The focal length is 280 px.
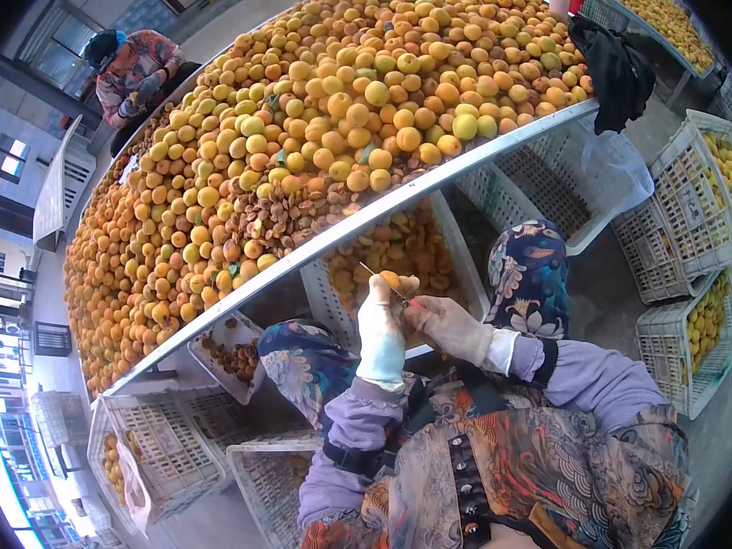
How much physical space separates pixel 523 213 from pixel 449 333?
468 mm

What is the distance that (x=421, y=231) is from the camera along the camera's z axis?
2.344 ft

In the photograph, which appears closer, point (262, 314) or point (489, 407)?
point (489, 407)

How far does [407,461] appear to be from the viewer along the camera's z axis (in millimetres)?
240

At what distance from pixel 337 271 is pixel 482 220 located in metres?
0.47

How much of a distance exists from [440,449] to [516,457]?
3.46 inches

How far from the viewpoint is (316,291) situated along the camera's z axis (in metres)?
0.65

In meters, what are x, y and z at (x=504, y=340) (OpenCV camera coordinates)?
(0.168, 0.078, 0.304)

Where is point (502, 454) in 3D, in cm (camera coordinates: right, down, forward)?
(14.4, 18.6, 22.3)

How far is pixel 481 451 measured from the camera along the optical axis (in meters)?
0.24

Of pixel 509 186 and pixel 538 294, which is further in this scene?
pixel 509 186

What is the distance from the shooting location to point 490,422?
0.27m

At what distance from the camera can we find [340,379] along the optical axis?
42.8 centimetres

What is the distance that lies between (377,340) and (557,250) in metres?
0.28

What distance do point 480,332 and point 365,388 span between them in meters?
0.15

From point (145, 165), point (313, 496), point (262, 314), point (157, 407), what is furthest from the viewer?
point (262, 314)

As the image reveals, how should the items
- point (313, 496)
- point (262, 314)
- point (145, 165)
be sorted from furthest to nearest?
point (262, 314) → point (145, 165) → point (313, 496)

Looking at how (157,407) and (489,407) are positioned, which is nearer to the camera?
(489,407)

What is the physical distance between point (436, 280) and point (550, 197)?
0.52m

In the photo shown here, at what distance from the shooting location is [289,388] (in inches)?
15.99

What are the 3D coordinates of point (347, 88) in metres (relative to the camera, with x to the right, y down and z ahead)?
(-0.033, -0.361, 0.457)

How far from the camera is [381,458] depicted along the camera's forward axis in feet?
0.99

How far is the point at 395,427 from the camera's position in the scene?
36.2cm
